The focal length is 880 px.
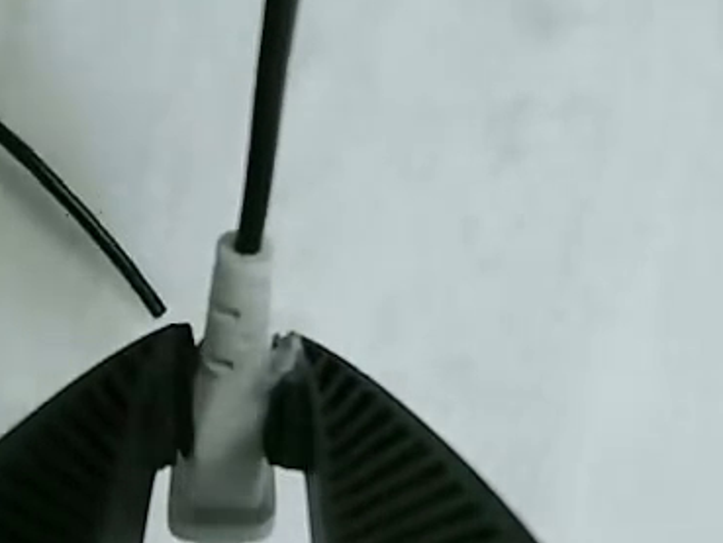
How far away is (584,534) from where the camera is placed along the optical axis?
0.206 meters

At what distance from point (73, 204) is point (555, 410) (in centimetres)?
11.5

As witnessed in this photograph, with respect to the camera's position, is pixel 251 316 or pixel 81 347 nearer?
pixel 251 316

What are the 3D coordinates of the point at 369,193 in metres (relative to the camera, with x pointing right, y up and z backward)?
(0.002, 0.017, -0.193)

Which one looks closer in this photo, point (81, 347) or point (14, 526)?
point (14, 526)

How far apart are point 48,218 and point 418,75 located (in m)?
0.085

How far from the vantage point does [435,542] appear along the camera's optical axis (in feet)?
0.310

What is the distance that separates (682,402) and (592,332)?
0.088 ft

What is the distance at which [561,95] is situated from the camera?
20.1cm

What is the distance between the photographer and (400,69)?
19.3 cm

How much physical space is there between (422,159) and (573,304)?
4.7 centimetres

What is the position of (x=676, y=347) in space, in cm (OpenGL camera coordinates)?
(7.1, -1.7, -21.0)

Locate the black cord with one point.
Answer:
[287, 10]

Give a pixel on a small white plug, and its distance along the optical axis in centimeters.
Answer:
(220,483), 13.0 centimeters

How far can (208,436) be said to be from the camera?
0.416 feet

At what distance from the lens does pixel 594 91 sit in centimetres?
20.3

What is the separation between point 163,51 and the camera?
0.182 m

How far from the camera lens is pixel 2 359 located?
7.02 inches
